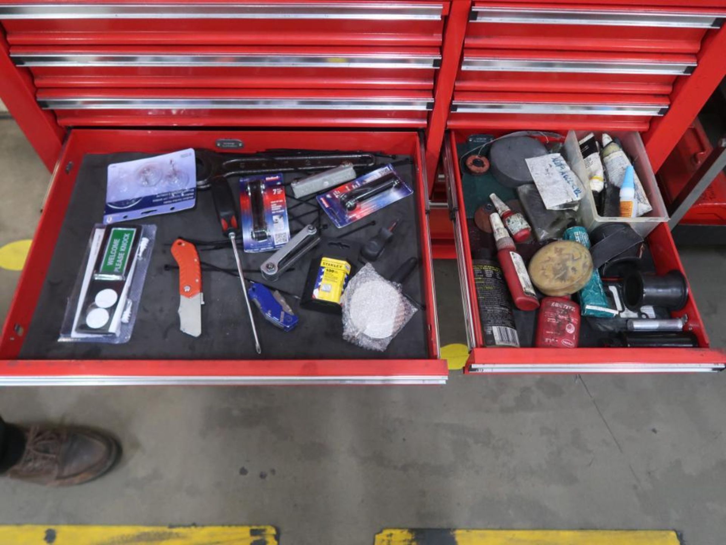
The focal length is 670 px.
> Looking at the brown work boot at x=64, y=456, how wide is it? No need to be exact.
4 inches
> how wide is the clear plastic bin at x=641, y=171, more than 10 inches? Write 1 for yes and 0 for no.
0
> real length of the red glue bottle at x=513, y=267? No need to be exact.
6 inches
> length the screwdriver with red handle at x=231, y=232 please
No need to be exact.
10 inches
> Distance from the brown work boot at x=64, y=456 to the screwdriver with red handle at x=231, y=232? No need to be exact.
20 inches
